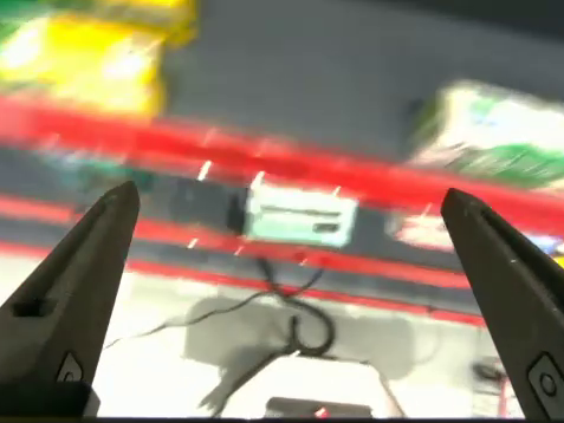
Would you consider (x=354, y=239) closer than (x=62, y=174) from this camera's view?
No

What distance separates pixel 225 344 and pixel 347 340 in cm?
36.8

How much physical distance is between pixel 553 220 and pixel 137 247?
0.89m

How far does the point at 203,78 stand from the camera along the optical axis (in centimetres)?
28.0

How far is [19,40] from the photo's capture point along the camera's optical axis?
21.5 cm

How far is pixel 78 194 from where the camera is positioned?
0.62 m

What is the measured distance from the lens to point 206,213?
0.65 m

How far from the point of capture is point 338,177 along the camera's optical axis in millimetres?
303

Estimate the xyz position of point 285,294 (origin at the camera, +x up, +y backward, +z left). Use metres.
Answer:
(-0.231, -1.069, -0.010)

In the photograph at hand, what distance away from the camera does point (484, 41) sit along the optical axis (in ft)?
1.10

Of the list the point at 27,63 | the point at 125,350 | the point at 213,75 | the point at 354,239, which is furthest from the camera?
the point at 125,350

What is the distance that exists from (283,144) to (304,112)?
0.03m

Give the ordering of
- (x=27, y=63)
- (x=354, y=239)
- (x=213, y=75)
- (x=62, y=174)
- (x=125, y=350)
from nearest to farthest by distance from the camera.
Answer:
1. (x=27, y=63)
2. (x=213, y=75)
3. (x=62, y=174)
4. (x=354, y=239)
5. (x=125, y=350)

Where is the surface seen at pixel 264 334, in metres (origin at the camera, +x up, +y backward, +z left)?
(-0.362, -1.129, 0.051)

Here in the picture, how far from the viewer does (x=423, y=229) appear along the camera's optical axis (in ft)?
2.28

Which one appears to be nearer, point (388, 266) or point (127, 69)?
point (127, 69)

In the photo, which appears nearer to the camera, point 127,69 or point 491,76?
point 127,69

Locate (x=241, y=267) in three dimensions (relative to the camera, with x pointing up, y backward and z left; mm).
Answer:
(-151, -1029, 106)

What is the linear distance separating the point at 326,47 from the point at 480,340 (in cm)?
123.9

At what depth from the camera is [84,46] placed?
0.22 metres

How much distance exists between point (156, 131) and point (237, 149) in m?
0.06

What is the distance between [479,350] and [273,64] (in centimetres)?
126.8

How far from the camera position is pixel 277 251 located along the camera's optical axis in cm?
67.2
